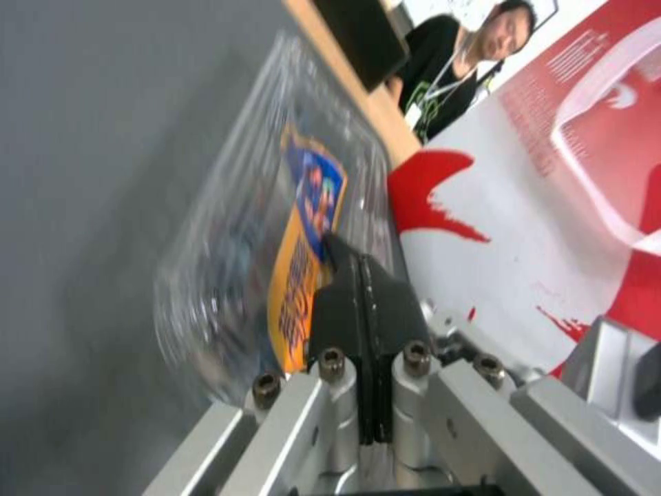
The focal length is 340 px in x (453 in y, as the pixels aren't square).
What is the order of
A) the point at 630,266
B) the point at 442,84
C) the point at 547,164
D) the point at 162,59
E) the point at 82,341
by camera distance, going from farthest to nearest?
the point at 442,84 > the point at 547,164 > the point at 630,266 > the point at 162,59 > the point at 82,341

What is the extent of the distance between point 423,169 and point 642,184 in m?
0.18

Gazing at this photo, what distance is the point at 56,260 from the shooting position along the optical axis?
3.93 inches

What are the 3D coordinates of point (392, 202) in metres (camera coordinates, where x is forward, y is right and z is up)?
(0.389, 0.071, 0.043)

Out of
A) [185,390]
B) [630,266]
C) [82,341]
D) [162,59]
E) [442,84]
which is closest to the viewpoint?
[82,341]

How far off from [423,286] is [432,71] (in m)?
1.67

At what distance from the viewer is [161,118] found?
156mm

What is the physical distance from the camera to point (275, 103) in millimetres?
257

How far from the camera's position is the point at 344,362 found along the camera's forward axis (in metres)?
0.10

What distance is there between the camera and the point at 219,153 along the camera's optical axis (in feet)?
0.59

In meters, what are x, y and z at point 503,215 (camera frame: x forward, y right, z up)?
(0.291, 0.150, 0.024)

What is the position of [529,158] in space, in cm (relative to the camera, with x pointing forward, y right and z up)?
(29.2, 17.4, 6.2)

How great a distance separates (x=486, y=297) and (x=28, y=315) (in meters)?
0.29

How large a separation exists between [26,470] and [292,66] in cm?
29.4

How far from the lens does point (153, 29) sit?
175 mm

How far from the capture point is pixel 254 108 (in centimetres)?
22.9

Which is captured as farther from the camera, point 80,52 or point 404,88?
point 404,88

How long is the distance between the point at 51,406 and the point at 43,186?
5.2cm

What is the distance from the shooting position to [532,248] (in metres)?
0.27

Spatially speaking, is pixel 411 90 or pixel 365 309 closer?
pixel 365 309

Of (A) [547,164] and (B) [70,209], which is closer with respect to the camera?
(B) [70,209]

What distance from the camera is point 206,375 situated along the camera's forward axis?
0.425ft

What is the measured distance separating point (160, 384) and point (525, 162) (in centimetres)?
30.6
